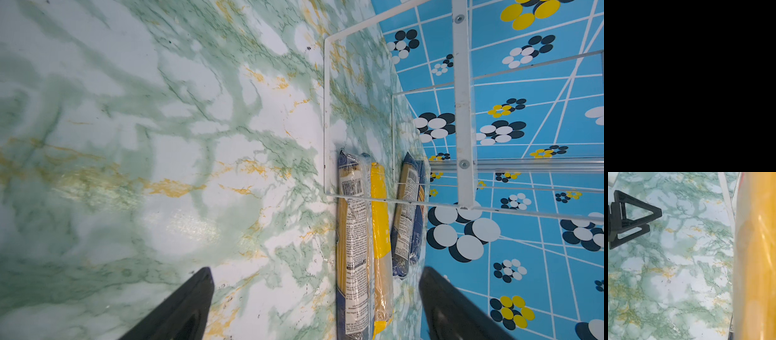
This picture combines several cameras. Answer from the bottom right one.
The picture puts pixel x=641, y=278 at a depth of 61 cm.
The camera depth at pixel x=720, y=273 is 55 cm.
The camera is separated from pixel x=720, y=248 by 58 cm.
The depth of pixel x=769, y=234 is 7 cm.
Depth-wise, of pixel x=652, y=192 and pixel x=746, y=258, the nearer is pixel x=746, y=258.
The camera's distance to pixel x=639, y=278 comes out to 61 cm.
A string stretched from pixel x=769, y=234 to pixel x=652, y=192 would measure 66 cm.
